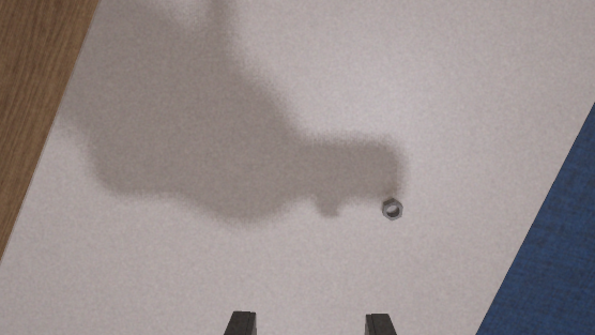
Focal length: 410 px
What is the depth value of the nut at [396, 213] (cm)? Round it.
22 centimetres
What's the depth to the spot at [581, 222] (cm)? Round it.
21 centimetres
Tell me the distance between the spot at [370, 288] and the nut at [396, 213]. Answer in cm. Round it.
5 centimetres
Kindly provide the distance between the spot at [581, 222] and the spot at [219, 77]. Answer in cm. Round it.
20 centimetres
